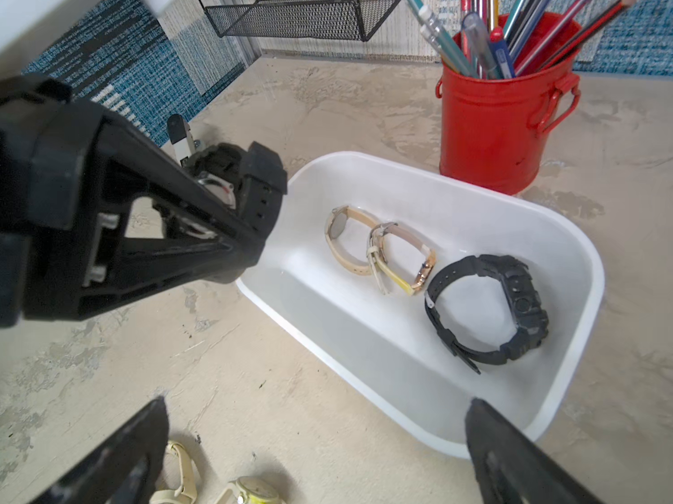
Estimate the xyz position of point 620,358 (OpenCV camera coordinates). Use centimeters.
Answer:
(19.2, 6.8, 21.9)

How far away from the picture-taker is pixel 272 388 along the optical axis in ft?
0.862

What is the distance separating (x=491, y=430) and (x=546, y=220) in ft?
0.577

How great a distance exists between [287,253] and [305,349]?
0.326 feet

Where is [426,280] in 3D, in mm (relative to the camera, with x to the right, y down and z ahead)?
(81, 24, 281)

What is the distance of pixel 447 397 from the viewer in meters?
0.227

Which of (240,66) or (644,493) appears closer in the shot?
(644,493)

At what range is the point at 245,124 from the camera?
1.703 ft

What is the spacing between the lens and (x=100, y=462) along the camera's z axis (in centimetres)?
6.6

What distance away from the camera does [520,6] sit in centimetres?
25.4

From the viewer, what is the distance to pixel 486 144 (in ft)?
0.893

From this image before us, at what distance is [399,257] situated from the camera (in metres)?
0.300

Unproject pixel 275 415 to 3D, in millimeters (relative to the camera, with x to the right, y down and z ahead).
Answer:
(-52, 127, 250)

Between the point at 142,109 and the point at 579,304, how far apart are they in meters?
0.727

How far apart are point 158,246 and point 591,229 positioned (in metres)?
0.329

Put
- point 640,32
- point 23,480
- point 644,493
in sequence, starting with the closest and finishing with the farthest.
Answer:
point 644,493
point 23,480
point 640,32

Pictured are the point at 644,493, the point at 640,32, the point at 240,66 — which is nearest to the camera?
the point at 644,493

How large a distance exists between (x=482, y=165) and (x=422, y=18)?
0.445 feet

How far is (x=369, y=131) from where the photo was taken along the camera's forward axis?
42.3cm

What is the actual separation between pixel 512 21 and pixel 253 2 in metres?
0.539

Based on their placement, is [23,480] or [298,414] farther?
[23,480]

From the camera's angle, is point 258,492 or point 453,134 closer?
point 258,492

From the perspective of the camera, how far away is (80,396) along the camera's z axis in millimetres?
305
